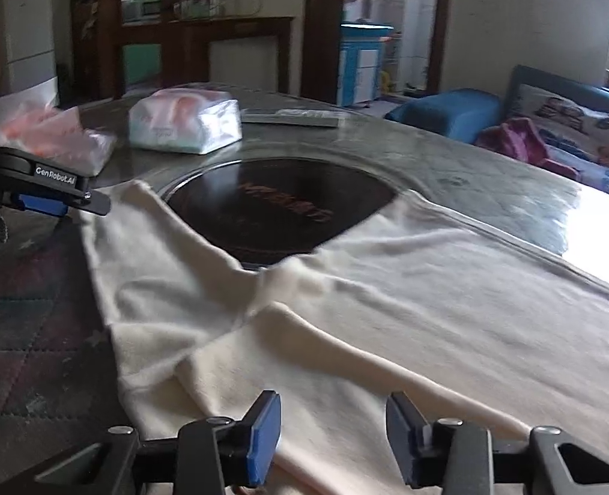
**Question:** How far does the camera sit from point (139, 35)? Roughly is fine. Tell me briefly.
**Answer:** Somewhere near 2.1 metres.

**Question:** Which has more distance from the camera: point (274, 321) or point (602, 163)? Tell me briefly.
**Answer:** Point (602, 163) is further.

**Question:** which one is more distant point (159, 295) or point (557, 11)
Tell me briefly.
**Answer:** point (557, 11)

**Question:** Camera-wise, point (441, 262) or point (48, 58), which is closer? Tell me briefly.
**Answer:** Point (441, 262), I think.

